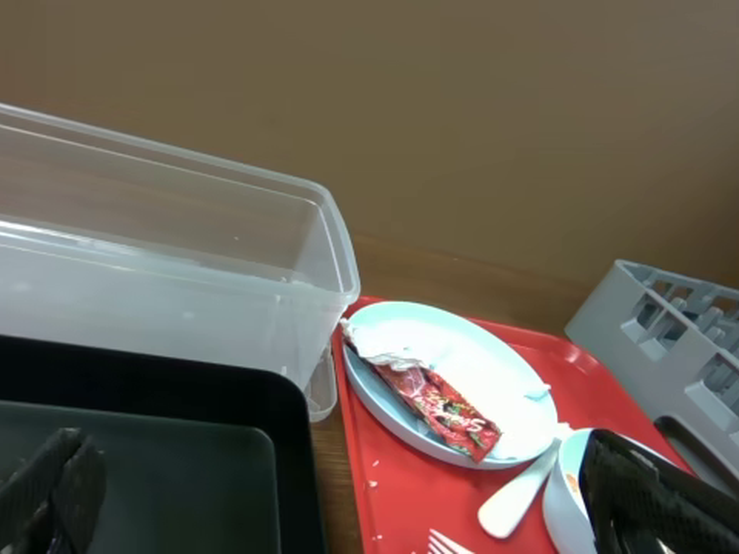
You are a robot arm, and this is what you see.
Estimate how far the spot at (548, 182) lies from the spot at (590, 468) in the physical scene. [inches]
25.0 in
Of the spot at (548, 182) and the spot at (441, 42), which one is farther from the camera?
The spot at (548, 182)
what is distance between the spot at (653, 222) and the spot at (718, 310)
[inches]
6.6 in
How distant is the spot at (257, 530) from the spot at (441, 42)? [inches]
20.2 in
